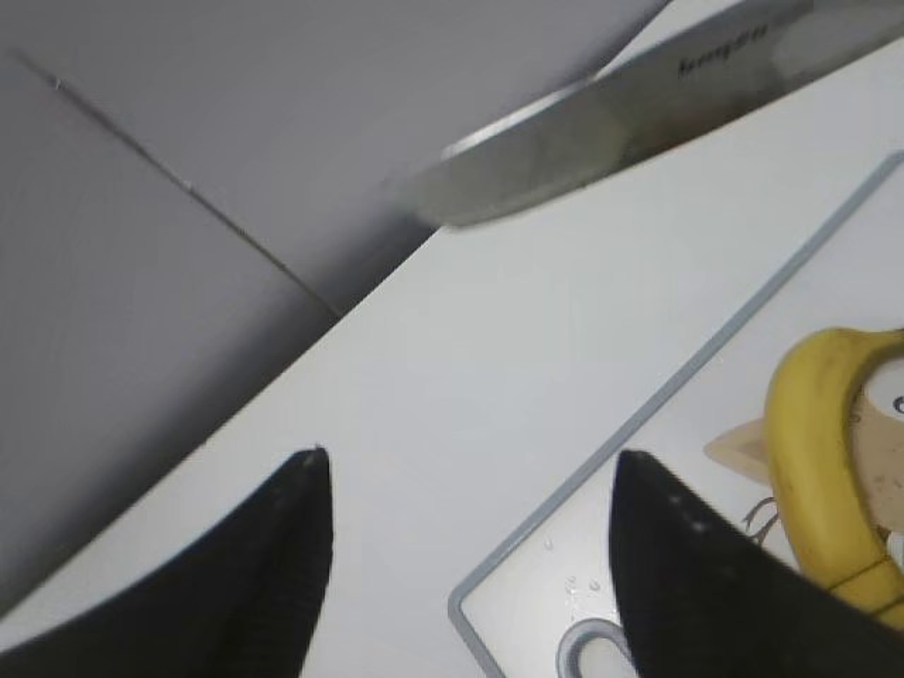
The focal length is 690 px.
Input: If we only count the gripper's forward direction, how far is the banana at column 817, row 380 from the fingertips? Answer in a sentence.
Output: The banana at column 817, row 380 lies ahead of the gripper tips, along the gripper axis, by 20 centimeters.
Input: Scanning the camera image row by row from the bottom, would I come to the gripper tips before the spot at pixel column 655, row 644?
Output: No.
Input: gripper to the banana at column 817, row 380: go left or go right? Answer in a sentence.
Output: From the hand's current position, the banana at column 817, row 380 is to the right.
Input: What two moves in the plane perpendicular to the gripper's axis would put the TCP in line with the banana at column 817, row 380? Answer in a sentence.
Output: It's 17 centimeters to the right and 7 centimeters down in the gripper's frame.
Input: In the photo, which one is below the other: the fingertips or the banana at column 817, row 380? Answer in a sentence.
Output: In the photo, the fingertips are below the banana at column 817, row 380.
